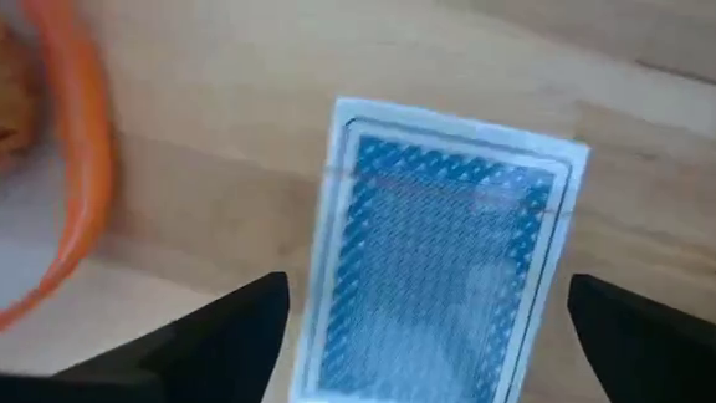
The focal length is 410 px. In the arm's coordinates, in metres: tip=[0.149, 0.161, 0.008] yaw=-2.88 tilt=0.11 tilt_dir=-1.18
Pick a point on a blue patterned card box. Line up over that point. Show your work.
Blue patterned card box: at (440, 266)
Spot straight below the gripper: (430, 270)
Error right in the picture ≈ 0.002 m
Error up in the picture ≈ 0.001 m
Picture right, in the arm's axes = (cos(yaw), sin(yaw)) = (cos(-2.88), sin(-2.88)) = (-0.966, -0.259)
Picture up, in the arm's axes = (-sin(yaw), cos(yaw)) = (0.259, -0.966)
Move = error right × picture right + error up × picture up = 0.002 × (-0.966, -0.259) + 0.001 × (0.259, -0.966) = (-0.002, -0.001) m
Target = tip + move = (0.149, 0.161) + (-0.002, -0.001) = (0.147, 0.160) m
Distance to move = √((-0.002)² + (-0.001)²) = 0.002 m
Lined up before moving (within 0.02 m)? 0.002 < 0.02, so yes
